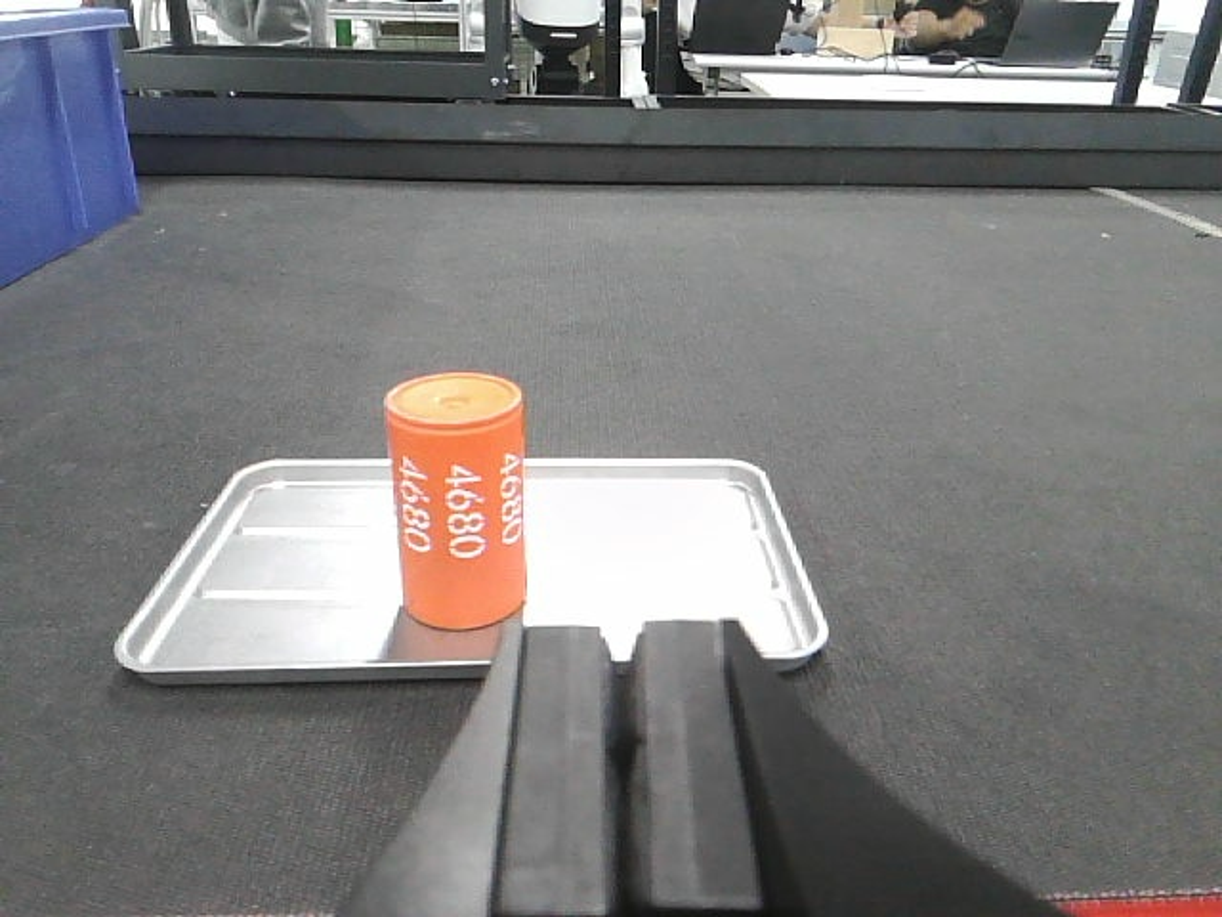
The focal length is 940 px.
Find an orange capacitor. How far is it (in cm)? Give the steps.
Pixel: (457, 497)
Opposite edges: (452, 372), (467, 630)
Span in pixels = √((467 - 452)² + (630 - 372)²) = 258 px
Real span ≈ 9.0 cm
Distance from the camera = focal length × real span / span in pixels = 940 × 9.0 / 258 = 32.8 cm
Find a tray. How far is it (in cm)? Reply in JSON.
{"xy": [285, 554], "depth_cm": 36.9}
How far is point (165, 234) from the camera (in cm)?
79.4
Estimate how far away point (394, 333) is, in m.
0.60
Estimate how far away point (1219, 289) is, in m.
0.71
